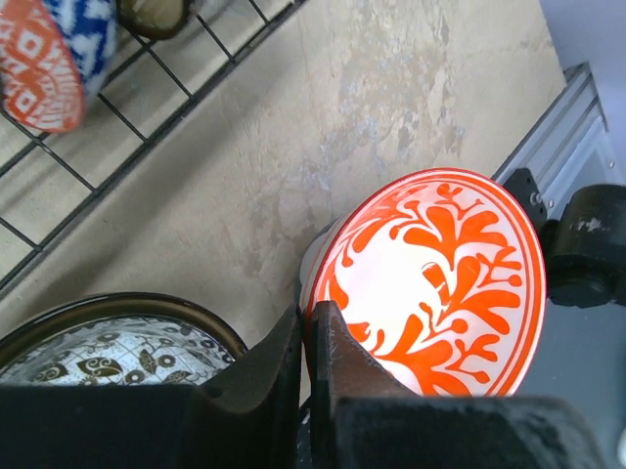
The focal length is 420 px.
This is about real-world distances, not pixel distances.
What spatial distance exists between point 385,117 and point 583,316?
389 millimetres

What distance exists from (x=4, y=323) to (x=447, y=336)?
21.3cm

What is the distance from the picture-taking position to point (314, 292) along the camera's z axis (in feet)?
0.455

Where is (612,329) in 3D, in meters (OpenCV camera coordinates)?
(0.419, 0.133, 0.556)

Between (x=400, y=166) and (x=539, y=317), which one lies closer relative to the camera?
(x=539, y=317)

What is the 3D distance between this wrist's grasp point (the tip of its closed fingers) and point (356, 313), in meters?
0.032

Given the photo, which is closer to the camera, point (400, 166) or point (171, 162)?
point (171, 162)

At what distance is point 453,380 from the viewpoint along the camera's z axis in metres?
0.186

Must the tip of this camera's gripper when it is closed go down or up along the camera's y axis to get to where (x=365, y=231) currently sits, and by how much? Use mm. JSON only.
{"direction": "up", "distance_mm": 28}

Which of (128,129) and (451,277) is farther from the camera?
(128,129)

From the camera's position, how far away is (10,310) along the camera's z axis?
0.213 metres

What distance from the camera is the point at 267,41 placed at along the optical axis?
0.926ft

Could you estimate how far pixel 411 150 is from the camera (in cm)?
35.5

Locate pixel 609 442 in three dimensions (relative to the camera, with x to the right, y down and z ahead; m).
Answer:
(0.416, 0.291, 0.556)

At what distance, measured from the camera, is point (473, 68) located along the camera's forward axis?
39.8 cm

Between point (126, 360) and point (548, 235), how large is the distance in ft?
1.051

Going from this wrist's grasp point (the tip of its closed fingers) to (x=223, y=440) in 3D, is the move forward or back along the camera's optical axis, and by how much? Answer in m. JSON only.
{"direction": "back", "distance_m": 0.103}

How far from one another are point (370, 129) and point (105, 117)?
0.187 m

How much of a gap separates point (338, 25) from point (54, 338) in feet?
0.891

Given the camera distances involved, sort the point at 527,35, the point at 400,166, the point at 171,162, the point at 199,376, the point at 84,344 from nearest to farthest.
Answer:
the point at 84,344 → the point at 199,376 → the point at 171,162 → the point at 400,166 → the point at 527,35

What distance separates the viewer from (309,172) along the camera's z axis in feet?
0.992

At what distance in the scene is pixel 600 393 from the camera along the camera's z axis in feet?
1.768

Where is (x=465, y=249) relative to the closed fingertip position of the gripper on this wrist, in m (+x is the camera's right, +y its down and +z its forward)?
(0.066, -0.020, 0.033)

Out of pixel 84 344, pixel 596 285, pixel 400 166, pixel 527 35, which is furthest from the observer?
pixel 527 35

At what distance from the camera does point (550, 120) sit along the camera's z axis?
0.467 meters

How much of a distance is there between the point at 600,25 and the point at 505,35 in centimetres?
13.9

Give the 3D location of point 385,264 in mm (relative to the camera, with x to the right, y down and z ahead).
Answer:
(32, 13, 180)
